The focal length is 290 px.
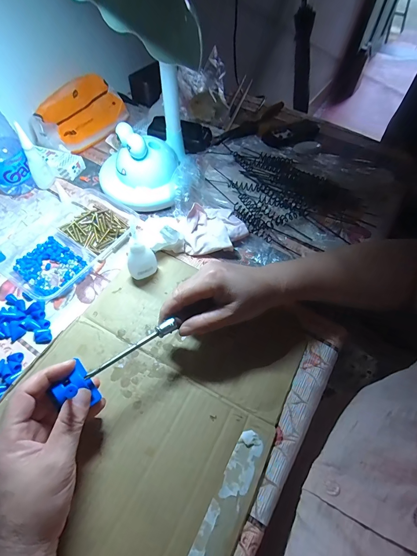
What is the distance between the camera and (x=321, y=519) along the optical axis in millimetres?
223

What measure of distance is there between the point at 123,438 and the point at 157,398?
4.5 centimetres

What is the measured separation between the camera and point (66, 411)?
23.2 cm

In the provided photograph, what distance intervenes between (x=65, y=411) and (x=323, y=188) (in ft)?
1.546

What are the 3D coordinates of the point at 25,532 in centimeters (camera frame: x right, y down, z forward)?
(-11.9, 16.5, 19.0)

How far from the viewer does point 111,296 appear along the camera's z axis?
362mm

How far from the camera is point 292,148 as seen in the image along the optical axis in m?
0.536

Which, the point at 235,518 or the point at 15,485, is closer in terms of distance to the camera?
the point at 15,485

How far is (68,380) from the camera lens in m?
0.251

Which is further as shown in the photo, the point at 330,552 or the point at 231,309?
the point at 231,309

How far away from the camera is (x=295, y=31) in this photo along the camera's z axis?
126.9cm

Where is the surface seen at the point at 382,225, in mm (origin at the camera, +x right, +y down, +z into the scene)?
(261, -78, 439)

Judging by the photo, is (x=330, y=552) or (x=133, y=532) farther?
(x=133, y=532)

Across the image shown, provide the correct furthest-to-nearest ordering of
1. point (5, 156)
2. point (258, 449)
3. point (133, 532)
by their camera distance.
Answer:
point (5, 156)
point (258, 449)
point (133, 532)

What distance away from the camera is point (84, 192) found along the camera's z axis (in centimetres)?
46.7

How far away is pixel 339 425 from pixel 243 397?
3.85 inches

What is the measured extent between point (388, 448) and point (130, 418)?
0.224 m

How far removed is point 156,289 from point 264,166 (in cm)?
29.6

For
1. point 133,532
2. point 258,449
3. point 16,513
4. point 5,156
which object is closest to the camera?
point 16,513

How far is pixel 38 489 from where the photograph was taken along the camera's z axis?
7.82 inches

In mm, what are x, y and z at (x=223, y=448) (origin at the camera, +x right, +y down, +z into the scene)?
(14, 161, 277)

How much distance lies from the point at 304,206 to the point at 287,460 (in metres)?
0.347

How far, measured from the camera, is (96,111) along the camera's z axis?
1.821ft
